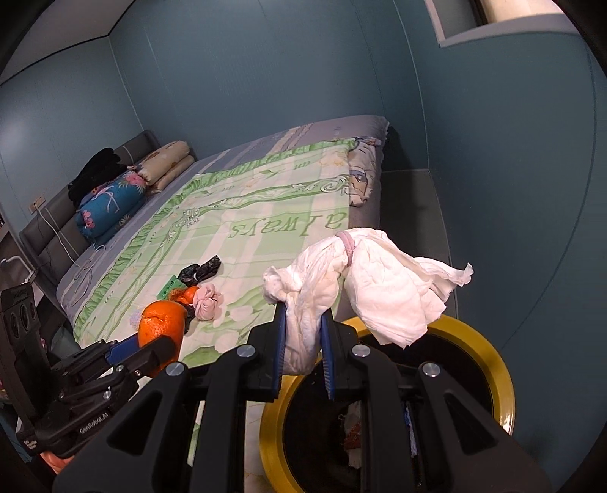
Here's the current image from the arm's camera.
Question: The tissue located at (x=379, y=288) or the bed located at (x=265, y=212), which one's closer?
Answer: tissue

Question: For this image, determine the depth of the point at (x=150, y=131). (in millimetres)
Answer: 1990

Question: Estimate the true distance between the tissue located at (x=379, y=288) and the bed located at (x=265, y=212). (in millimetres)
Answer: 602

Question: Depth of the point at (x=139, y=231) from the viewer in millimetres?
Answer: 1071

